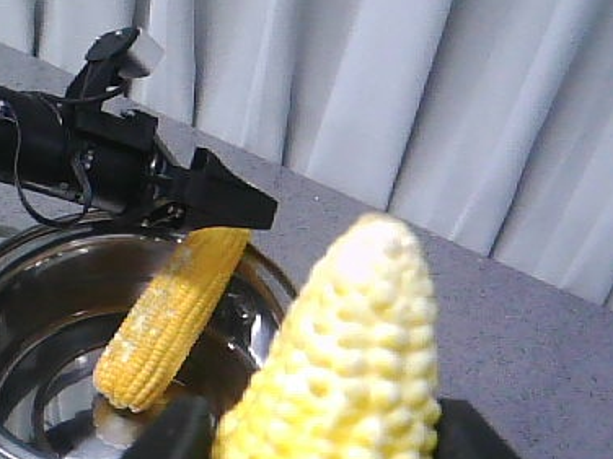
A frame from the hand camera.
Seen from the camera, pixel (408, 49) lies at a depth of 30.5 inches.
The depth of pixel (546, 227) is 33.1 inches.
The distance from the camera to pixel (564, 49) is 27.9 inches.
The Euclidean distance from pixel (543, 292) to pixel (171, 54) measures 18.9 inches.
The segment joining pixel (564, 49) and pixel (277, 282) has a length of 13.3 inches.
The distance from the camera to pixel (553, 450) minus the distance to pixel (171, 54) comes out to -8.6 inches.
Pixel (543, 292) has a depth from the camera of 33.2 inches.
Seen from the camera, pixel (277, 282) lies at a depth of 23.2 inches.
